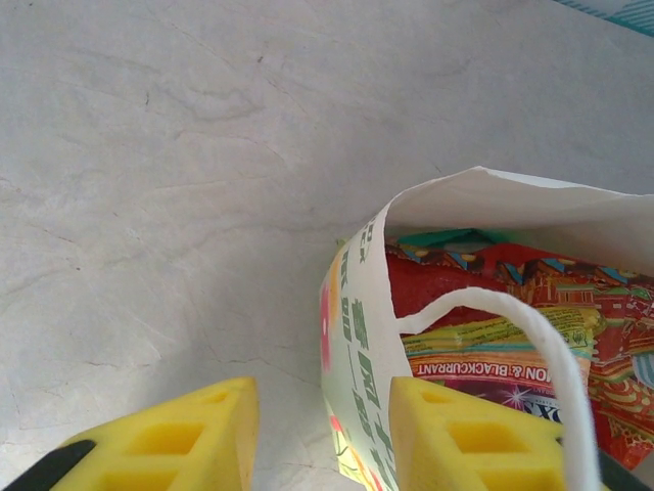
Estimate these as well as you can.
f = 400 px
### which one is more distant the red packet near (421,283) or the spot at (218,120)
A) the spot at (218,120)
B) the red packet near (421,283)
A)

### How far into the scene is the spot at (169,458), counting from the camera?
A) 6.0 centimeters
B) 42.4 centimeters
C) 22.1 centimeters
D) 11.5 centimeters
A)

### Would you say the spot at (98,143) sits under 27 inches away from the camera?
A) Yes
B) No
A)

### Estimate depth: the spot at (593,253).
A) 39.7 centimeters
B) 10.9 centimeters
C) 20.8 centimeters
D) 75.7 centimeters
C)

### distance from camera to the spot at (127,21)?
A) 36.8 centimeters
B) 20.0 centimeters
A)

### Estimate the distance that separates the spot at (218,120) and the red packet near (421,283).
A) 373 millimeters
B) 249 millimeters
B)

